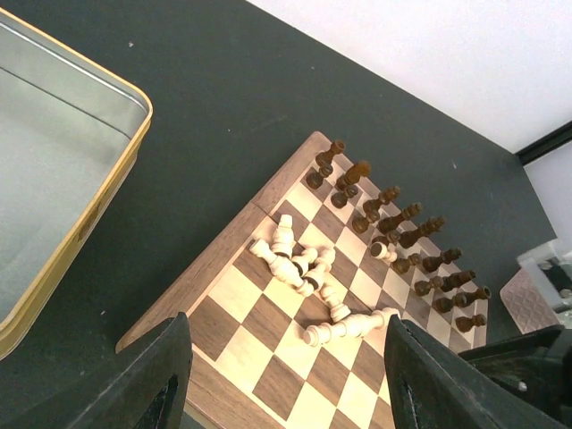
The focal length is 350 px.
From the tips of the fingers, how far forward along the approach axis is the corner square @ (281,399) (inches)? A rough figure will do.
3 in
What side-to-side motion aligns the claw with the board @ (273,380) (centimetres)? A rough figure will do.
1 cm left
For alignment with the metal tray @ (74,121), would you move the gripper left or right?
Left
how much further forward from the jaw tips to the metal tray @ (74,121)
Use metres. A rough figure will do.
0.19 m
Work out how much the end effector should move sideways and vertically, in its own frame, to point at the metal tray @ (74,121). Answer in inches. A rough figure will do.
6 in left / 1 in up
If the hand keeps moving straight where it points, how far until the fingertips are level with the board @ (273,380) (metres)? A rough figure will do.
0.09 m
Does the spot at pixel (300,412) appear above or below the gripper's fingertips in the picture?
Below
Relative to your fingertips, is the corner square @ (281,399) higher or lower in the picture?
Lower
